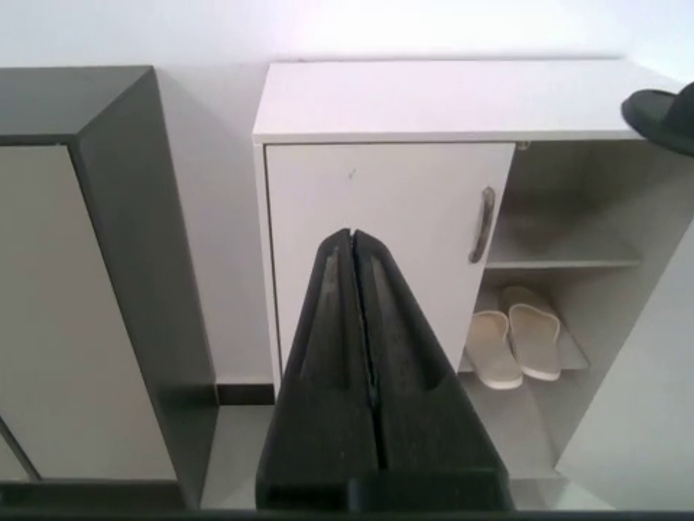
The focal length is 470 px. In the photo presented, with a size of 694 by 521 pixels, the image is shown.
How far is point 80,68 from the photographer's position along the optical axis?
2.089 feet

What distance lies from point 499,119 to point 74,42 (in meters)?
0.555

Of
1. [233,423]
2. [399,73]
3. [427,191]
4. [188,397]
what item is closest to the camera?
[427,191]

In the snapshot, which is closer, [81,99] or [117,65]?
[81,99]

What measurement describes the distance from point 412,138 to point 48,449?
2.356 ft

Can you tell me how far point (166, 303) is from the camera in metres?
0.696

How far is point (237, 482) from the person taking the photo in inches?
37.39

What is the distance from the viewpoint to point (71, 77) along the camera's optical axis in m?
0.592

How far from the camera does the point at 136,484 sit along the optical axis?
2.598 feet

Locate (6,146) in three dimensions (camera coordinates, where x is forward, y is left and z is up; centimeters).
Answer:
(43.2, 32.0, 10.7)

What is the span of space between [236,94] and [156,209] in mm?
199

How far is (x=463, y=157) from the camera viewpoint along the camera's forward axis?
0.472m

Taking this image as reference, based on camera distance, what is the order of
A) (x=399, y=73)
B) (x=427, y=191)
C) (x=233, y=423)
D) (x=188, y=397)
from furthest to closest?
(x=233, y=423) → (x=188, y=397) → (x=399, y=73) → (x=427, y=191)

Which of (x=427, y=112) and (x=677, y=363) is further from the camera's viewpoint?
(x=677, y=363)

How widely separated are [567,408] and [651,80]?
49.8 centimetres

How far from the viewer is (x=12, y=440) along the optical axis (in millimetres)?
703

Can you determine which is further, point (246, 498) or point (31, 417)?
point (246, 498)

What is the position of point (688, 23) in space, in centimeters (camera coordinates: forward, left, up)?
(70.0, -46.2, 32.1)

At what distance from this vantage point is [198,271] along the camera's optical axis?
855mm

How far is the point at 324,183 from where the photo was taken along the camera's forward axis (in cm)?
47.5

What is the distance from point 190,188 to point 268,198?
0.332 meters

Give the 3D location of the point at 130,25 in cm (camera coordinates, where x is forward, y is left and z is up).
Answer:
(62.3, 28.7, 31.1)

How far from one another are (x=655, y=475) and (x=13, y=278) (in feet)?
2.948
